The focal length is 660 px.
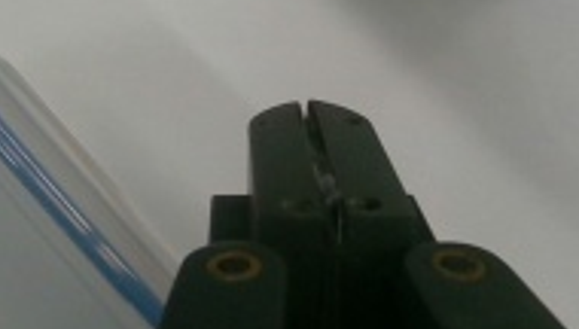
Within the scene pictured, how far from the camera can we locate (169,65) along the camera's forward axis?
0.599 feet

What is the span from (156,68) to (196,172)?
3.1cm

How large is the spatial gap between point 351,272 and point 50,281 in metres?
0.118

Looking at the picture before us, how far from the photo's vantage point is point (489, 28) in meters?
0.195

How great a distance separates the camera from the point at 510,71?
195 mm

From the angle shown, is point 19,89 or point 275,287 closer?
point 275,287

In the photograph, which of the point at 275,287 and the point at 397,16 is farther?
the point at 397,16

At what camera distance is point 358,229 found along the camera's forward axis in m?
0.081

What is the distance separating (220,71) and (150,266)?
2.23 inches

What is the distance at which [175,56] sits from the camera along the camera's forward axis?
0.183m

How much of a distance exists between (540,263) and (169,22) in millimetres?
124

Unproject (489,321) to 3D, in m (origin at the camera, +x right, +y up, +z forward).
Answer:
(0.019, -0.015, 0.066)

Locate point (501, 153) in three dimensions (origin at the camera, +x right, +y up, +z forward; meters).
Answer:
(0.060, 0.003, 0.192)

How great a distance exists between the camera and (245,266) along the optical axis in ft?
0.247

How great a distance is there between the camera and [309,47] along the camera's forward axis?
0.616 feet

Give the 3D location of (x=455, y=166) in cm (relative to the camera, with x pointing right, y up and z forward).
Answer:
(4.6, 0.0, 19.0)

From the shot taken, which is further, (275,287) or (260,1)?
(260,1)

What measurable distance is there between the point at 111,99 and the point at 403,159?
8.3 cm

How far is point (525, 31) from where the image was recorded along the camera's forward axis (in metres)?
0.197

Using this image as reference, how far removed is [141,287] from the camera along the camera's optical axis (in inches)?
6.92

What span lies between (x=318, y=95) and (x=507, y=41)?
59mm
